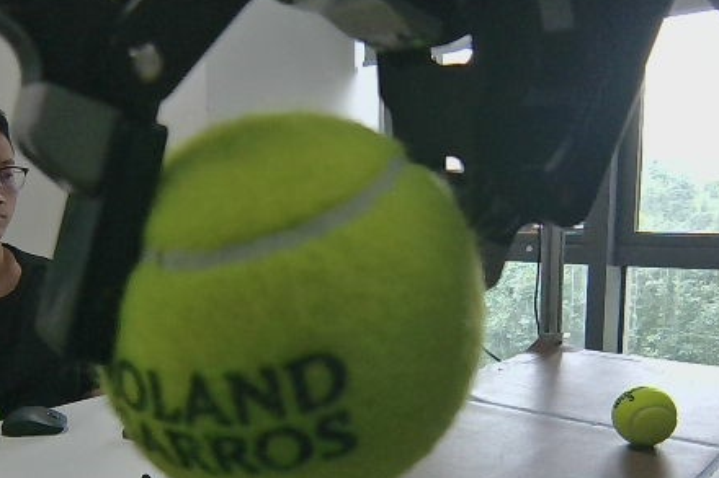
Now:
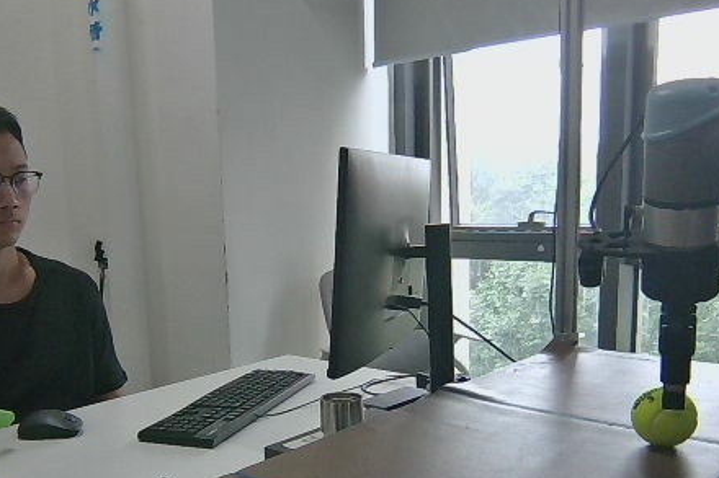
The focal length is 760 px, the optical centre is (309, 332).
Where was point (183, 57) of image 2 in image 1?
hidden
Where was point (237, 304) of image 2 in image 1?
hidden
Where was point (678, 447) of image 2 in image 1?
[658, 446]
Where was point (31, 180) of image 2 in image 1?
[17, 176]
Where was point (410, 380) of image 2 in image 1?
hidden
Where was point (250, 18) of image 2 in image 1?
[240, 16]
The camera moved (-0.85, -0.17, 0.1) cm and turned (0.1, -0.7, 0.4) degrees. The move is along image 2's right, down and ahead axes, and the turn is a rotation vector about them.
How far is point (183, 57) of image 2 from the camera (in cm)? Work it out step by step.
Same point in image 1: hidden, so can't triangulate
Depth by eye ~ 243.4 cm
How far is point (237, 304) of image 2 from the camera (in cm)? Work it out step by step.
Same point in image 1: hidden, so can't triangulate
Depth by eye ~ 252.4 cm
